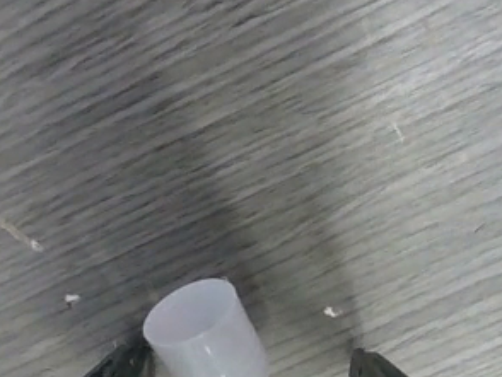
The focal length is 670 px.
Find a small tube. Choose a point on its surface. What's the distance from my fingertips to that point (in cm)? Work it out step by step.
Where the fingertips would meet: at (251, 362), depth ~ 14.9 cm
Small tube: at (202, 335), depth ~ 13.0 cm
Ahead = object depth - fingertip depth = 13.0 - 14.9 = -1.9 cm
Right of the fingertips ~ -0.9 cm
Down from the fingertips ~ -0.8 cm
Straight-line distance = sqrt(ahead**2 + right**2 + down**2) = sqrt((-1.9)**2 + (-0.9)**2 + (-0.8)**2) = 2.2 cm
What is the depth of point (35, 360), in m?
0.151
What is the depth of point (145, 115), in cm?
12.3
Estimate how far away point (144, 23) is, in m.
0.114
